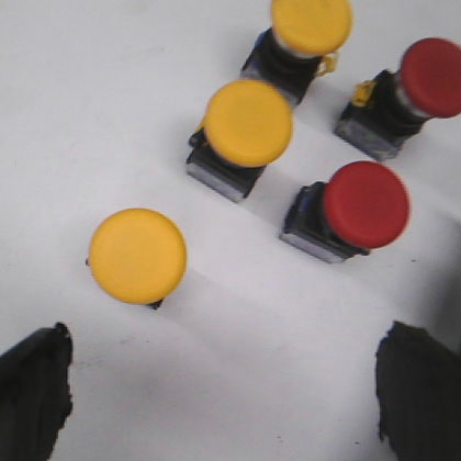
- If the red button at [366, 198] tows the yellow button at [136, 260] behind it, which way is the pair heading in the image, right or left?
A) right
B) left
- A)
- The arm sets a ruler down so it separates the yellow button at [136, 260] from the red button at [366, 198]. Which side of the ruler is the red button at [366, 198] on in the image, left or right?
A) right
B) left
- A)
